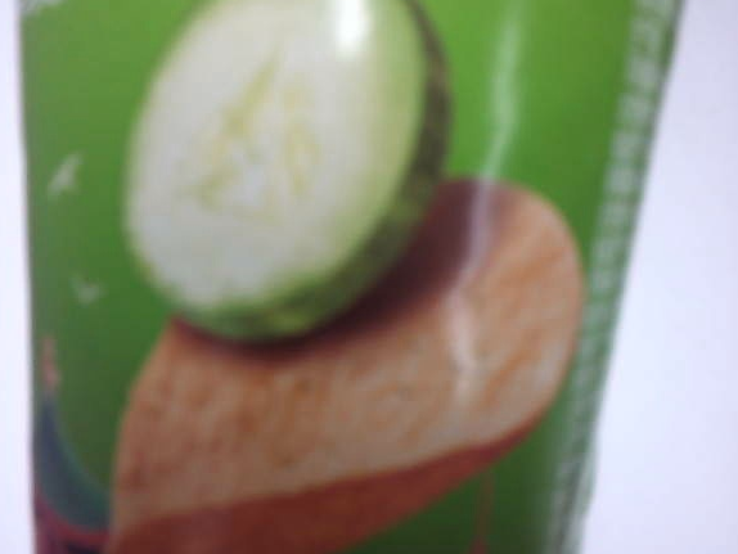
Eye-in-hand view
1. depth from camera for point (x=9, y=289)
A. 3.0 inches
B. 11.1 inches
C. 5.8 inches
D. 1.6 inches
B. 11.1 inches
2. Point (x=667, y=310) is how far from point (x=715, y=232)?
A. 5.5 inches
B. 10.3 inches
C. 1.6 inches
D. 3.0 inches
C. 1.6 inches
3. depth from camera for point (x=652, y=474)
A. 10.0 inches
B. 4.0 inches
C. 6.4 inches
A. 10.0 inches
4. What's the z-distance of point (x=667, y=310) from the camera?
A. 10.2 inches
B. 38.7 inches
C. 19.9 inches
A. 10.2 inches
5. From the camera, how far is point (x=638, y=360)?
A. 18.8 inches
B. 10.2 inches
B. 10.2 inches
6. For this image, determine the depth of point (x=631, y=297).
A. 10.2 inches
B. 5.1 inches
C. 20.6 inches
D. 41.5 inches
A. 10.2 inches
